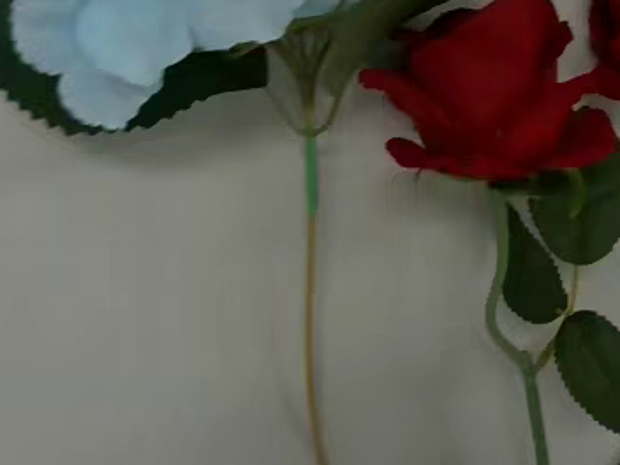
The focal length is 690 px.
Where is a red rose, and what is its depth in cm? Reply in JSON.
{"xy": [492, 94], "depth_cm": 23.2}
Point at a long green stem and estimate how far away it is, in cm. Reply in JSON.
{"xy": [501, 219], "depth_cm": 28.4}
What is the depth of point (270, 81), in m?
0.271
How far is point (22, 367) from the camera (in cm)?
25.0
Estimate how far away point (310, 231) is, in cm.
28.0
